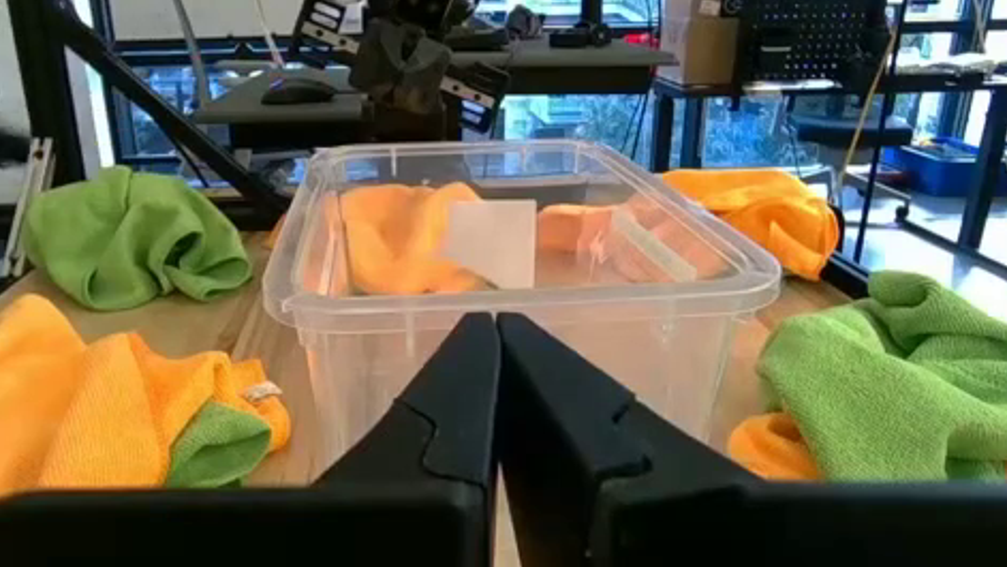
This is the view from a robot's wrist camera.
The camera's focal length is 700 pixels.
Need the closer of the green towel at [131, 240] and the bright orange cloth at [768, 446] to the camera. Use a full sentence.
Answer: Of the two, the green towel at [131, 240] and the bright orange cloth at [768, 446], the one nearest the camera is the bright orange cloth.
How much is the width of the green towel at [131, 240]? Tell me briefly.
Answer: Edge to edge, the green towel at [131, 240] spans 182 millimeters.
